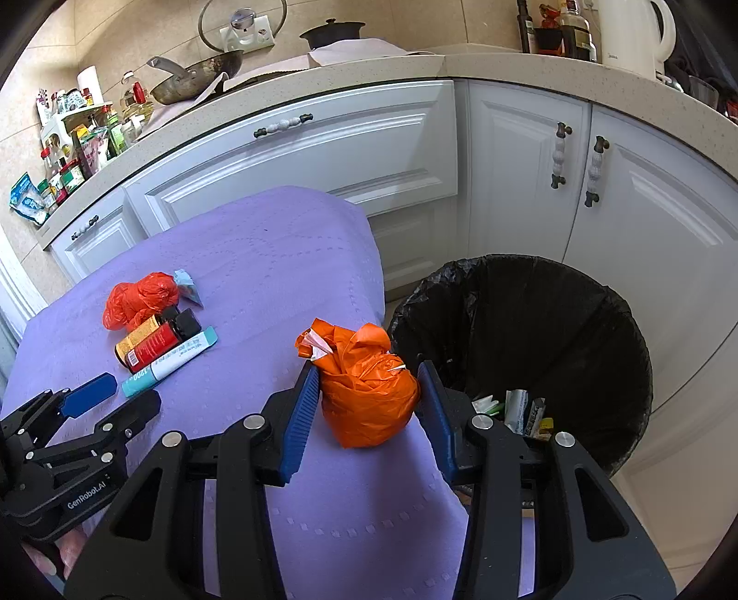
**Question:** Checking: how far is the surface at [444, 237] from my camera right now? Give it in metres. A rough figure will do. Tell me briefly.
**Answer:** The surface at [444, 237] is at a depth of 0.85 m.

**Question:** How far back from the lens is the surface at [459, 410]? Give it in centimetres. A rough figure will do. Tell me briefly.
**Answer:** The depth of the surface at [459, 410] is 8 cm.

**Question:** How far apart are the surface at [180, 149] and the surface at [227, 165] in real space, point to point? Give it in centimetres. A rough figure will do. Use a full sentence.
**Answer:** The segment joining the surface at [180, 149] and the surface at [227, 165] has a length of 11 cm.

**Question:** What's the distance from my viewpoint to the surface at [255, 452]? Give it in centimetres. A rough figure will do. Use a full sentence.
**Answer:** Relative to the camera, the surface at [255, 452] sits at a depth of 7 cm.

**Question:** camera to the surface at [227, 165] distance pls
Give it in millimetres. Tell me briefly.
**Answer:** The depth of the surface at [227, 165] is 488 mm.

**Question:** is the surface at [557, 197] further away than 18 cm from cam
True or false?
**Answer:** True.

